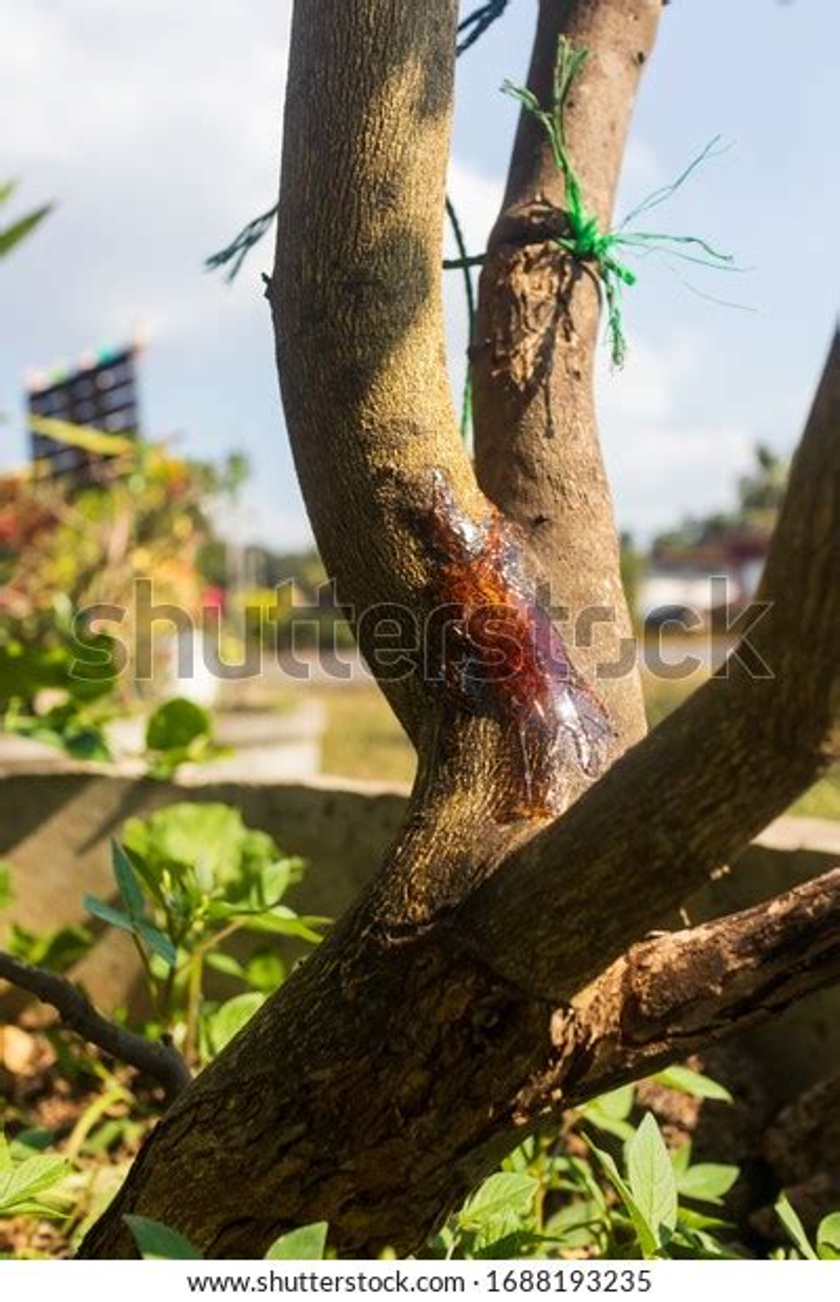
<question>farther from camera: the small plant at <202, 914> or the green leaf at <652, 1179>?</question>
<answer>The small plant.</answer>
<question>Tell me how far into the scene the amber resin sits, measured from the camera.</question>
<answer>95.5cm.</answer>
<question>Compute the depth of the point at <387, 479> in camera coordinates.</question>
<answer>95.7cm.</answer>
<question>How far is the point at <620, 34> from me, looking through this camera?</question>
<answer>109.5cm.</answer>
<question>Depth of the point at <563, 500> from the viewer?</question>
<answer>102.7cm.</answer>
<question>For this image, determine the depth of the point at <540, 729>.</question>
<answer>94.0cm.</answer>
